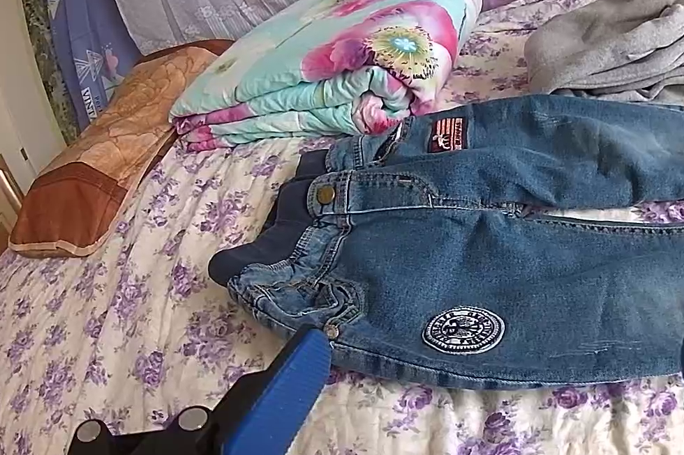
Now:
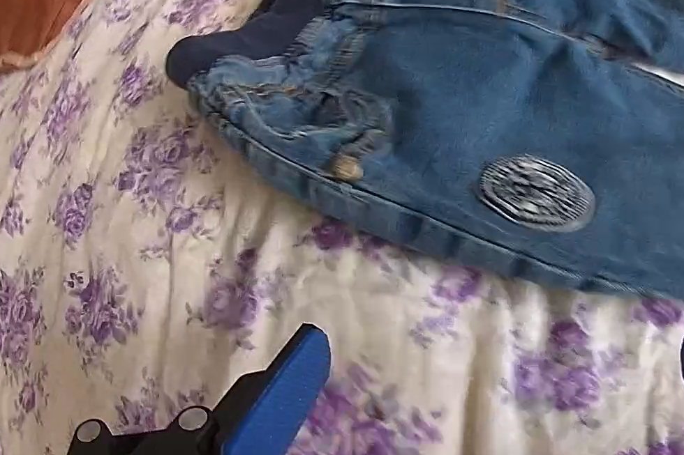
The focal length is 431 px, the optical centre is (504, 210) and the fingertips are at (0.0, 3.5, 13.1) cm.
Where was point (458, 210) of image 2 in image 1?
[399, 349]
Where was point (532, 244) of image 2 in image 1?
[451, 364]
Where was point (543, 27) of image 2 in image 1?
[464, 207]
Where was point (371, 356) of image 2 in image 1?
[360, 444]
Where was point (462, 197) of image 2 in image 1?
[412, 342]
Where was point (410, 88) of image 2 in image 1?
[374, 273]
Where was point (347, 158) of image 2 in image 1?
[331, 326]
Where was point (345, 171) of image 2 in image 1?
[330, 333]
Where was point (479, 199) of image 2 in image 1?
[423, 342]
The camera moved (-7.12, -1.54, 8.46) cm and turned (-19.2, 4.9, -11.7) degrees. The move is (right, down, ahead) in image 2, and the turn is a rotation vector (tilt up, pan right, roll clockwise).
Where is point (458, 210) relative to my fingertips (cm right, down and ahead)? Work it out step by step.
In image 1: (399, 349)
Lens distortion: too large to triangulate
Depth by eye ≈ 15.9 cm
Right of the camera = (x - centre x) * depth / focal length = (458 - 504) * 15.9 / 431 = -1.7 cm
Down from the camera = (y - centre y) * depth / focal length = (210 - 210) * 15.9 / 431 = 0.0 cm
Offset = (right, down, depth) - fingertips = (-1.7, 0.0, 15.9) - (0.0, 3.5, 13.1) = (-1.7, -3.5, 2.8) cm
If I closed now, would that point be between the fingertips? no
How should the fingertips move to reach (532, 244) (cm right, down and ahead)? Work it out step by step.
In image 1: (451, 364)
Lens distortion: small
Without the rotation = (451, 364) rotated by (19.2, -4.9, 11.7) degrees = (402, 199)
Parallax in x = 402 - 532 = -130 px
Pixels from centre = 402 - 504 = -102 px
Depth = (focal length * move right - pixels from centre * move ahead) / parallax = (431 * (-7.12) - (-102) * 8.46) / (-130) = (-3068.72 - (-862.92)) / (-130) = -2205.8 / (-130) = 17.0 cm
Right of the camera = (x - centre x) * depth / focal length = (532 - 504) * 17.0 / 431 = 1.1 cm
Down from the camera = (y - centre y) * depth / focal length = (244 - 210) * 17.0 / 431 = 1.3 cm
Offset = (right, down, depth) - fingertips = (1.1, 1.3, 17.0) - (0.0, 3.5, 13.1) = (1.1, -2.2, 3.9) cm
If I closed now, would that point be between the fingertips? no
